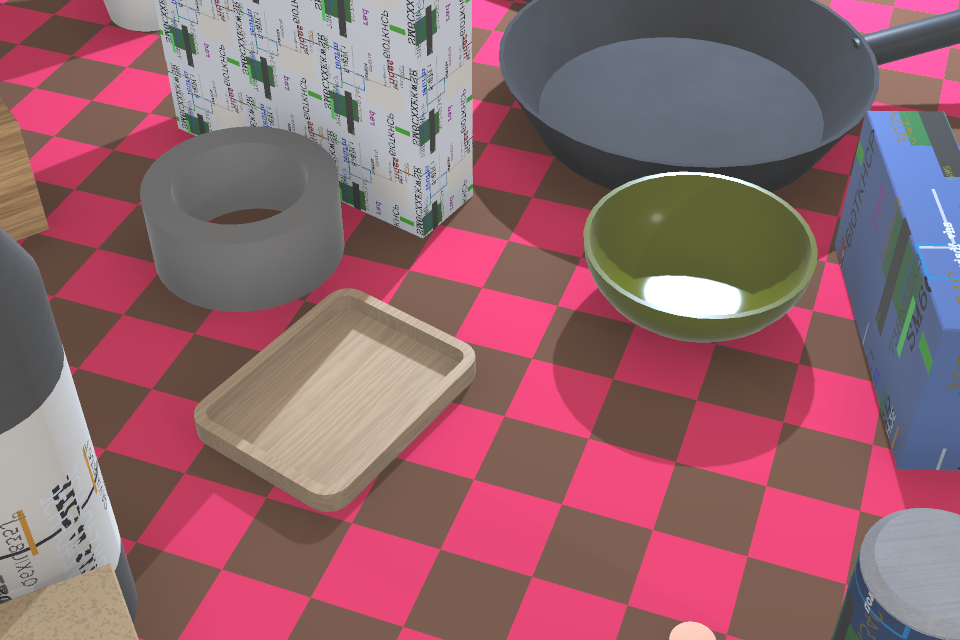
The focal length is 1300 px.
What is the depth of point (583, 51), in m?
0.91
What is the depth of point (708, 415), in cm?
66.0
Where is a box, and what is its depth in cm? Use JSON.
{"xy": [908, 279], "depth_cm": 61.9}
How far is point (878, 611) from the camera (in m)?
0.42
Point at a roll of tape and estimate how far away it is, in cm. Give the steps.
Location: (247, 251)
Edges: (147, 228), (340, 209)
Span in pixels = sqrt((340 - 147)^2 + (228 - 209)^2) = 194 px
Real span: about 10.5 cm
Distance = focal length * real span / span in pixels = 1300 * 10.5 / 194 = 70.4 cm
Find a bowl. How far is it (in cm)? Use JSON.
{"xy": [699, 255], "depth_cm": 74.6}
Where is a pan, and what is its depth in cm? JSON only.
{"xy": [699, 83], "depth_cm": 88.0}
